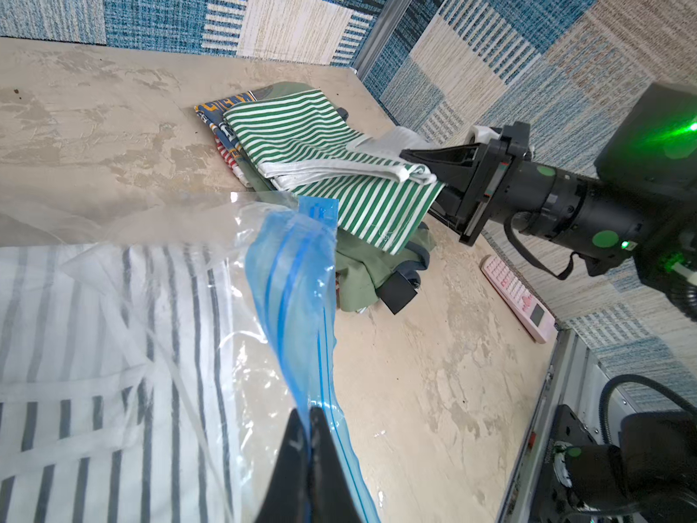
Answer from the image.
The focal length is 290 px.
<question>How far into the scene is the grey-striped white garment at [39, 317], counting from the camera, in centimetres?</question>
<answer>17 centimetres</answer>
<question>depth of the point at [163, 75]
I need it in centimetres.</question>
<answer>37 centimetres</answer>
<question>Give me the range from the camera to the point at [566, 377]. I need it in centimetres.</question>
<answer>56 centimetres</answer>
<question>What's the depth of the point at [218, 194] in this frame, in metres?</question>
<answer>0.33 metres</answer>
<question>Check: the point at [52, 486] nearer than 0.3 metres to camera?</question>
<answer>yes</answer>
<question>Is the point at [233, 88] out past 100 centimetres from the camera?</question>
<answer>no</answer>
